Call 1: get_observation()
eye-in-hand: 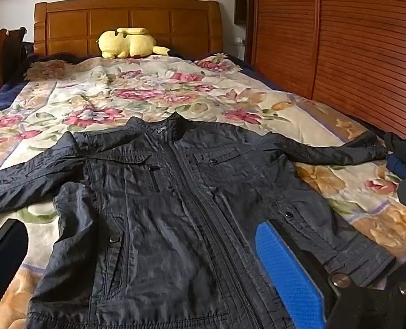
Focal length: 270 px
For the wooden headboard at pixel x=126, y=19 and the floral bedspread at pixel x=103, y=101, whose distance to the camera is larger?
The wooden headboard
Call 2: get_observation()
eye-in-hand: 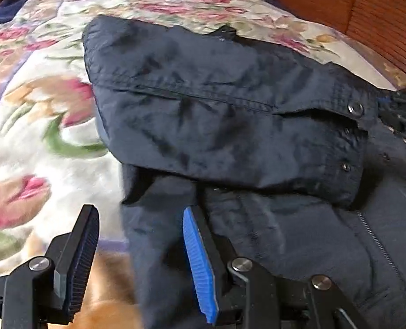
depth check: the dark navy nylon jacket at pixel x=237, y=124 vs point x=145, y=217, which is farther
The dark navy nylon jacket at pixel x=237, y=124
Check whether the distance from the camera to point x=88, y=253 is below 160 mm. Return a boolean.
True
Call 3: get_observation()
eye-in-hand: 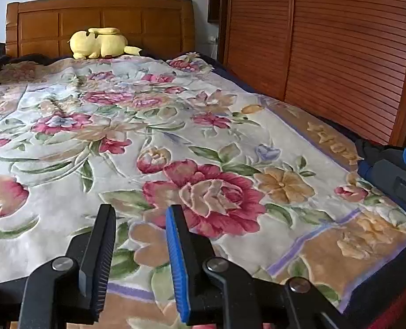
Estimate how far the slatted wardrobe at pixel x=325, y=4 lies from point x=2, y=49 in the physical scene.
About 1995 mm
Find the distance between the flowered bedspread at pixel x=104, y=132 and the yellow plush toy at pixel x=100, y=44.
About 1045 mm
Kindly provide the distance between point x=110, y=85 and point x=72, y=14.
About 842 mm
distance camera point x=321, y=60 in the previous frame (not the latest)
About 719 mm
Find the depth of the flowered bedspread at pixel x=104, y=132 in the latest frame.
About 767 mm
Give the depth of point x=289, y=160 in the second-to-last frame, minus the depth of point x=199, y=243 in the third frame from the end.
-134 mm
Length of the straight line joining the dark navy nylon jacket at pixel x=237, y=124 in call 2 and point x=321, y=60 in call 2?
About 642 mm
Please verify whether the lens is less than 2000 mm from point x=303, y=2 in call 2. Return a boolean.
True
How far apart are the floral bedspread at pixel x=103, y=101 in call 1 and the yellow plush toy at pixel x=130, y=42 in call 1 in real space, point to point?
About 807 mm
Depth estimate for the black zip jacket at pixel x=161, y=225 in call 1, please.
About 407 mm
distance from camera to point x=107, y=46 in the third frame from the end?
About 1530 mm
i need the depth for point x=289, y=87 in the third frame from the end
About 1441 mm
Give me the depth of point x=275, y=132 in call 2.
About 242 mm
